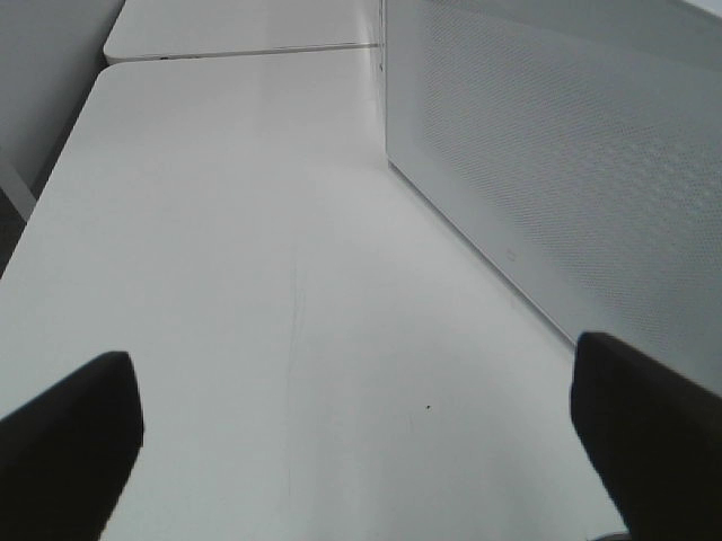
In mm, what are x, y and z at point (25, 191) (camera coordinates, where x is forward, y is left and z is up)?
(601, 357, 59)

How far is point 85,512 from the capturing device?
0.099 m

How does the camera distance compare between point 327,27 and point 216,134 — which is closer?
point 216,134

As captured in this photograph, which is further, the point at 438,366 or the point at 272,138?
the point at 272,138

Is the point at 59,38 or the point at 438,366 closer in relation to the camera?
the point at 438,366

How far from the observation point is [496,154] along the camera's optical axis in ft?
1.289

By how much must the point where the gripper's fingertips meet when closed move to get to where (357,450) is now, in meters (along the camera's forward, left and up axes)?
(0.244, 0.001, -0.102)

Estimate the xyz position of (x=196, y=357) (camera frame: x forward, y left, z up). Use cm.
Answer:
(41.7, 12.1, -8.4)

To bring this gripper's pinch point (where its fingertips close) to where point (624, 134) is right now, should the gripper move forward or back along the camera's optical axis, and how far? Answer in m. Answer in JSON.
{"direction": "forward", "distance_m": 0.170}

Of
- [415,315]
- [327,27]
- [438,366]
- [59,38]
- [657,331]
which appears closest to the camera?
[657,331]

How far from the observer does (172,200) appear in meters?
0.535

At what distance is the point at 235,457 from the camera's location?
0.366 m

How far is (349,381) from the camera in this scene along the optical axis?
39.8 centimetres

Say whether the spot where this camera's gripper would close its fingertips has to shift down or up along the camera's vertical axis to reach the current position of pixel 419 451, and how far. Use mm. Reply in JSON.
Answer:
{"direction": "down", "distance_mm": 101}

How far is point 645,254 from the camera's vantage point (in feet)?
1.020

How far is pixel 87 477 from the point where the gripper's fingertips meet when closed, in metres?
0.053

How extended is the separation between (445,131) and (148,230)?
280 millimetres

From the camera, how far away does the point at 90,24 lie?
28.72 inches

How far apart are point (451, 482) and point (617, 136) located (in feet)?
0.739

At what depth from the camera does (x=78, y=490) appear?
0.097 meters

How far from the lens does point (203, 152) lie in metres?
0.581

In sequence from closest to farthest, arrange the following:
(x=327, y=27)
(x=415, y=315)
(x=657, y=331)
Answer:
(x=657, y=331), (x=415, y=315), (x=327, y=27)

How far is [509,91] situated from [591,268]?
0.406 ft

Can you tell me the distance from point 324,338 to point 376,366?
1.82 inches

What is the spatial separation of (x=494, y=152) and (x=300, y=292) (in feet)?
0.612

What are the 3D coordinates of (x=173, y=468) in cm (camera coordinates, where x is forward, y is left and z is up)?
(36.3, 12.0, -14.4)

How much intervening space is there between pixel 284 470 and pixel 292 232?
0.210 m
